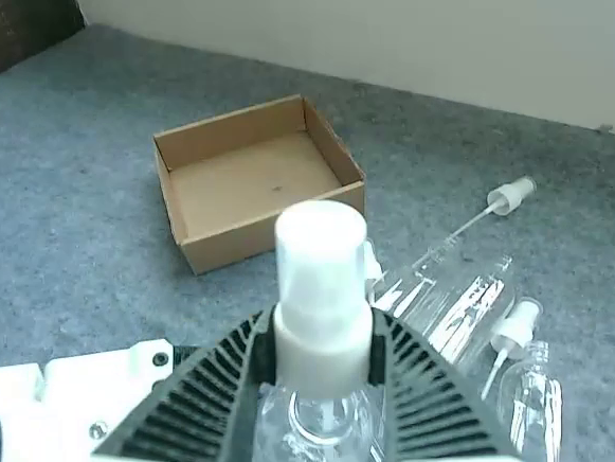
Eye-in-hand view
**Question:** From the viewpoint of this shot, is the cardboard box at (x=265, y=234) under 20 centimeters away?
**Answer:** nope

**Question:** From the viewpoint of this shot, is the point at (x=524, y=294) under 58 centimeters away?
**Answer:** yep

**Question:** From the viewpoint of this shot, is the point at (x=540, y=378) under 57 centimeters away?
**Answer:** yep

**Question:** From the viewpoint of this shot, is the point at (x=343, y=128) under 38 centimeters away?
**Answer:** nope

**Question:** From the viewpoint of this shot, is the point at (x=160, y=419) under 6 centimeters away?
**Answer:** nope

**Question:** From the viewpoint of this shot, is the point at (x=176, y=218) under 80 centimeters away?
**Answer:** yep

